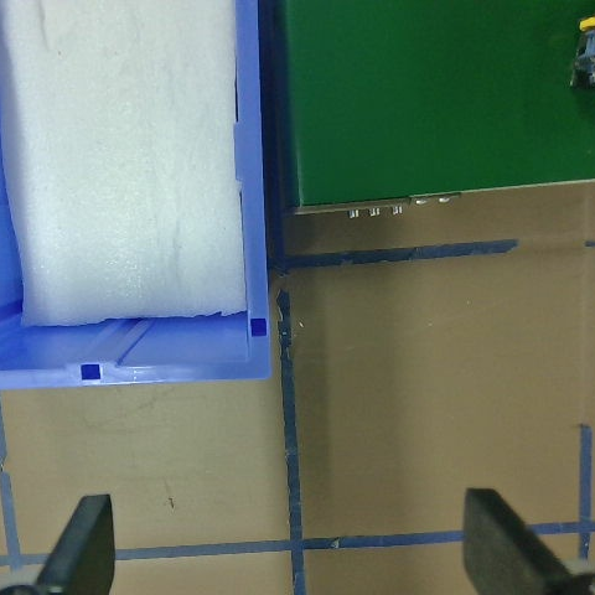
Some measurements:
### Please state the horizontal and vertical adjustment that aligns the gripper's axis with the yellow button at column 593, row 22. Answer in millimetres. Roughly is fine.
Right 204 millimetres; up 205 millimetres.

### How far is the yellow button at column 593, row 22 in front of your fingers, counting only the direction they point, in millimetres? Roughly is fine.
218 millimetres.

